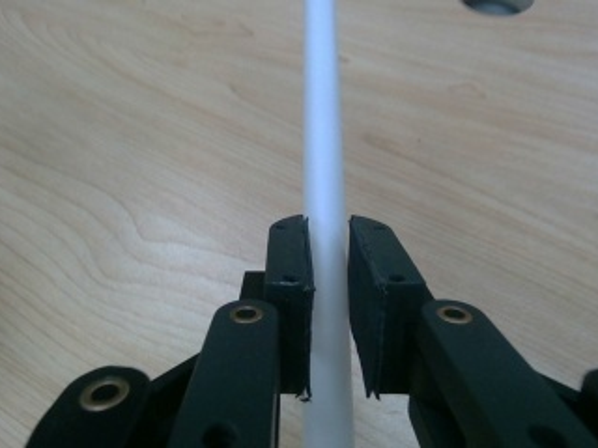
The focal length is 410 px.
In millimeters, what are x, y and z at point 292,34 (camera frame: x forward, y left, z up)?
(271, 4, 127)

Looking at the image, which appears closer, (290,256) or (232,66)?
(290,256)

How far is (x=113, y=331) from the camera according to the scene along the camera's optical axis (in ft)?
0.585

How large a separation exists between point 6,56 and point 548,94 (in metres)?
0.357

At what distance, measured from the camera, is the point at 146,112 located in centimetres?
24.5

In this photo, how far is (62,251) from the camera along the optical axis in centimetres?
20.1

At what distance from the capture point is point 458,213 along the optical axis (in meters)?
0.194

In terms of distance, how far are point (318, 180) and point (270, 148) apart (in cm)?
13.0

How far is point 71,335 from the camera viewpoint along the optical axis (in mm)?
179

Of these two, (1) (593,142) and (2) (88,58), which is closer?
(1) (593,142)

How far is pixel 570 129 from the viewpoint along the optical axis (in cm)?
21.3

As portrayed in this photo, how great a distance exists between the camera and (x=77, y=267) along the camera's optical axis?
0.196 meters

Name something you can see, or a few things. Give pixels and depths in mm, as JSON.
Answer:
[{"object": "white tube", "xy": [324, 140], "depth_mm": 101}]

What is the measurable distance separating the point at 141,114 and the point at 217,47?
0.235 feet

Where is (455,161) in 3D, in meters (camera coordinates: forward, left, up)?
(0.209, -0.080, 0.032)

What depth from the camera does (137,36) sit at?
28.4 centimetres

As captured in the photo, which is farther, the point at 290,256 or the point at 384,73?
the point at 384,73

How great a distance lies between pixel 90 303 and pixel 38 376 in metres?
0.036
